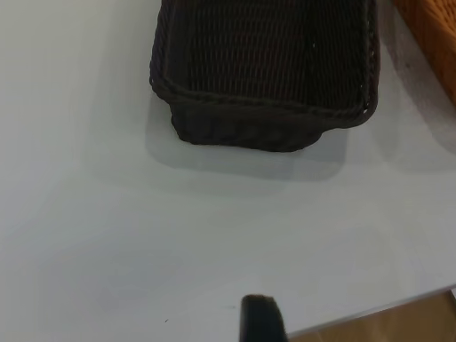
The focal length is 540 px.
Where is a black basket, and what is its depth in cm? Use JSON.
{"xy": [268, 67], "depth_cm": 58.9}
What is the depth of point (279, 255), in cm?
50.8
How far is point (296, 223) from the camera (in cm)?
52.3
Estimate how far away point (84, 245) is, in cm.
51.2
